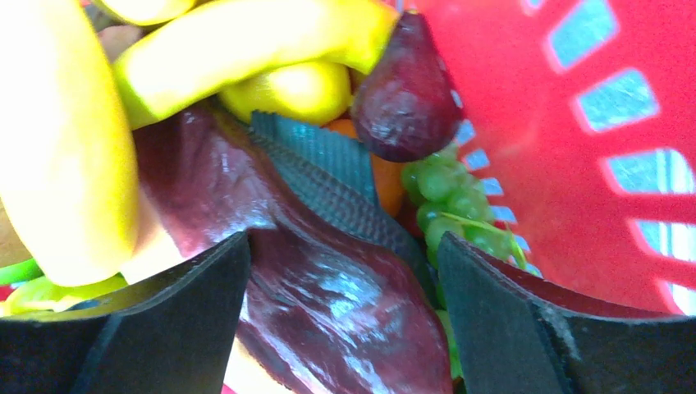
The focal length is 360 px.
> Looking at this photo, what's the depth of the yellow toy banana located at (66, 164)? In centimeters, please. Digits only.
11.1
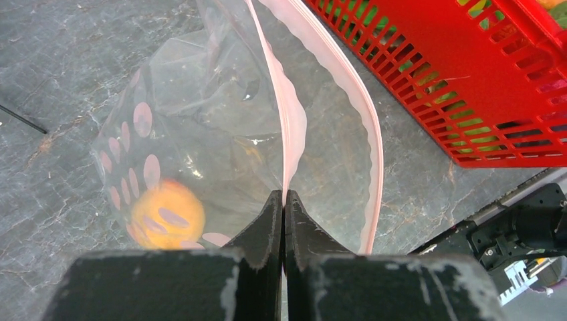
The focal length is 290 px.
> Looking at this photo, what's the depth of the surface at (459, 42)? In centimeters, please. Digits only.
30.0
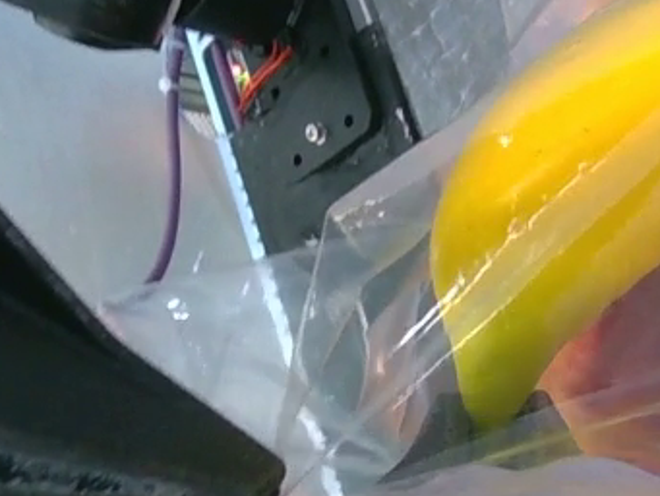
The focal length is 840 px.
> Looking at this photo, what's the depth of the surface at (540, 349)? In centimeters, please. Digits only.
11.5
